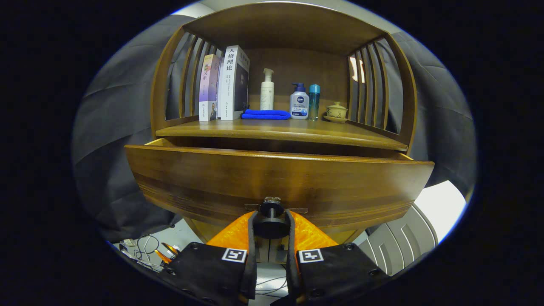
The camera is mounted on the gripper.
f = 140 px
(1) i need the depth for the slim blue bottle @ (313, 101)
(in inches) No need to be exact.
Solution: 16
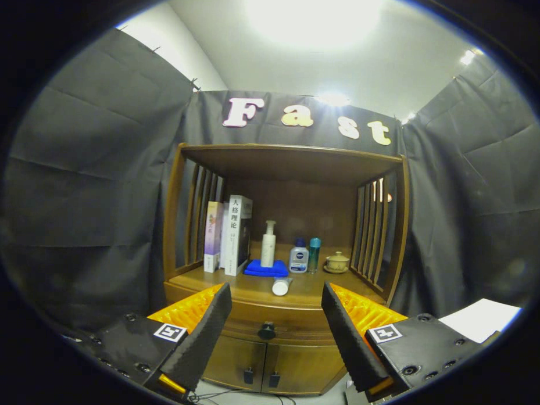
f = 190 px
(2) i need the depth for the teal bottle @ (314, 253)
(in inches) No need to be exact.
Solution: 23
